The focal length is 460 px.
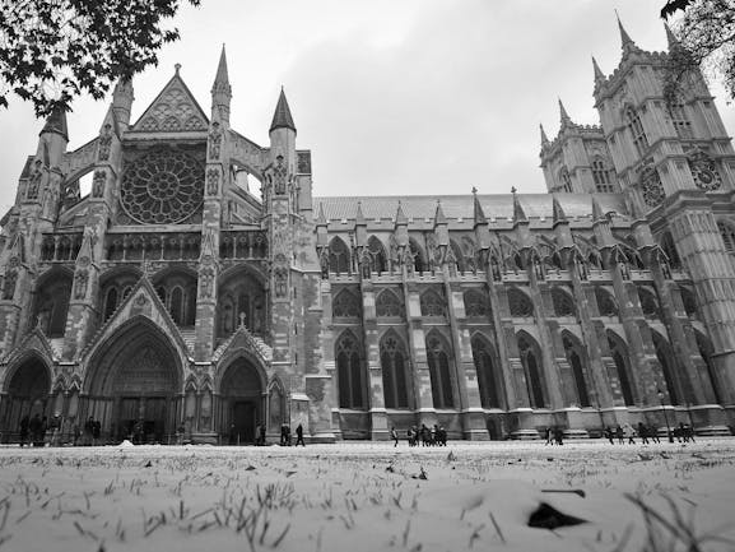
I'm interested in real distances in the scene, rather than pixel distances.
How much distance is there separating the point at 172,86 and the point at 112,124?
532 cm

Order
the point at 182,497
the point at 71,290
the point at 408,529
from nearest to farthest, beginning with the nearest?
the point at 408,529, the point at 182,497, the point at 71,290

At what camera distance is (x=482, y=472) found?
6615 millimetres

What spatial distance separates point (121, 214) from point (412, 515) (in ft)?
94.1

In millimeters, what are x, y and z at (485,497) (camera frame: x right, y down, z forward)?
(773, 1446, 2987)

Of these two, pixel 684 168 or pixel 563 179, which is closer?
pixel 684 168

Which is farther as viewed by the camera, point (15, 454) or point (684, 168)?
point (684, 168)

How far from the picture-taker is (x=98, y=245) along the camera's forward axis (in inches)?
962

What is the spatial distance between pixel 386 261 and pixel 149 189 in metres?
20.2

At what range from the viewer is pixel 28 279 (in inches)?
932

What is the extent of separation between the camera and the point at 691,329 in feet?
118

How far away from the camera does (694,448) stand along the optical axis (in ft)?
47.7

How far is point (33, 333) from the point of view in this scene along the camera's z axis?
870 inches

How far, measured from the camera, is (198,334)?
2254cm

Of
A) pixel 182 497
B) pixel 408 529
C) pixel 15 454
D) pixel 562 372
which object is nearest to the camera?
pixel 408 529

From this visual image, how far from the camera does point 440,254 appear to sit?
37.6m

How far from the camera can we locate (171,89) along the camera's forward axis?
30126 mm

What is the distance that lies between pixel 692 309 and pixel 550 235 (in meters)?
13.2

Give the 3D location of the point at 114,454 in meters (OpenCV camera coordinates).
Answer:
(-6.53, 4.59, 11.80)

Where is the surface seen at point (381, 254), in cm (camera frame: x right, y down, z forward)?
(126, -196, 4137)

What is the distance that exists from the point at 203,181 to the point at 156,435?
14.4 m

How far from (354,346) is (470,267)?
1348 cm
